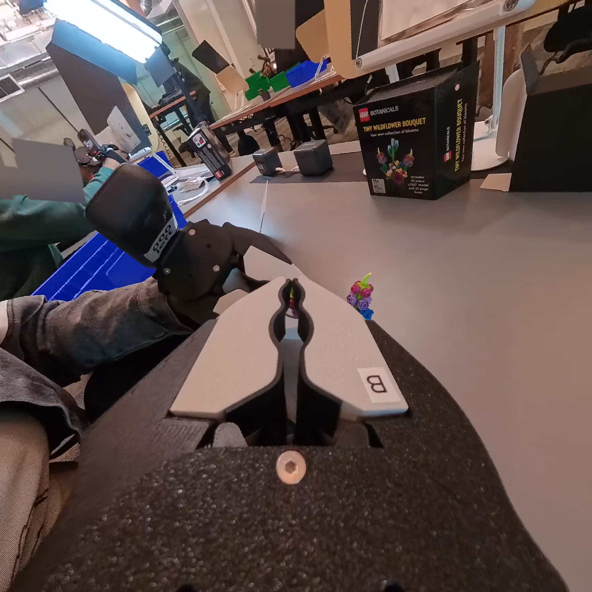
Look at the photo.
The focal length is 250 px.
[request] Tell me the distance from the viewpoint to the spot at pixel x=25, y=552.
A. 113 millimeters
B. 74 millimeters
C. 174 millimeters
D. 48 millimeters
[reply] C.
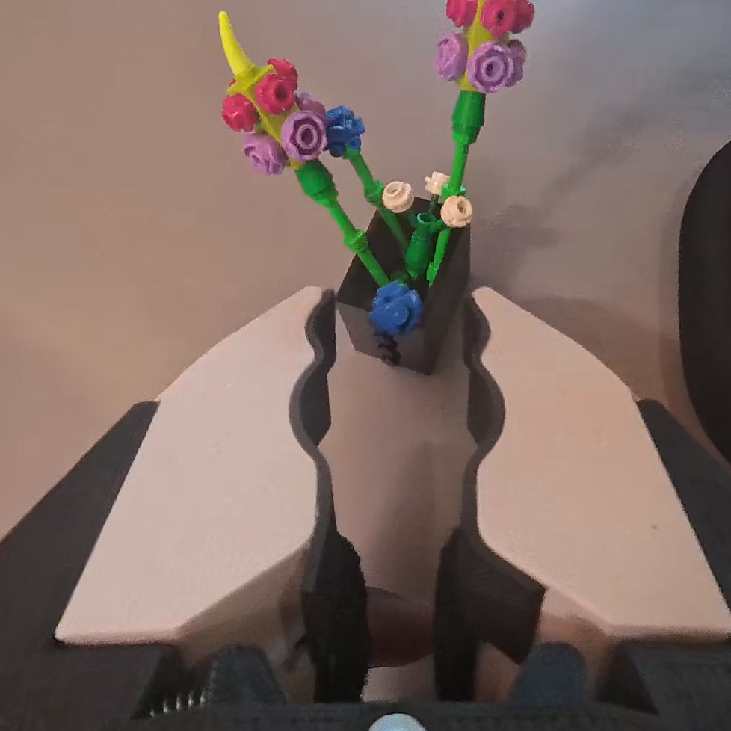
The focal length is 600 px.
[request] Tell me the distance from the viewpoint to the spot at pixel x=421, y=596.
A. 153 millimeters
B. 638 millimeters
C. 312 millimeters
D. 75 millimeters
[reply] A.
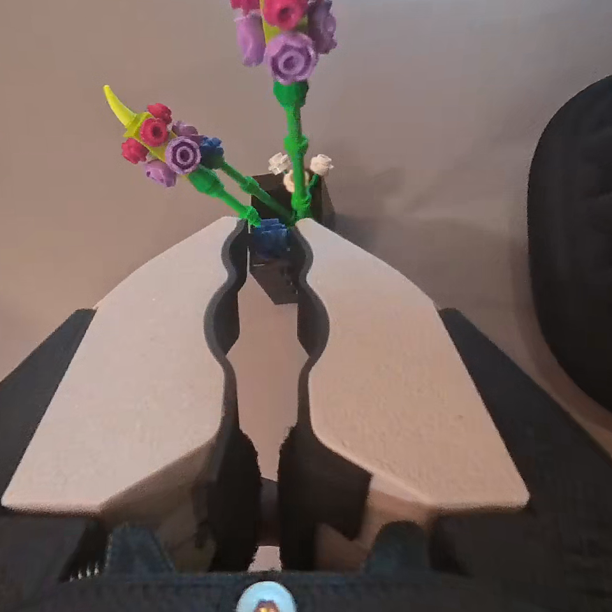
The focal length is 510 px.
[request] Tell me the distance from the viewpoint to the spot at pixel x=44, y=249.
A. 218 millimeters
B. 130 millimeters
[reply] A.
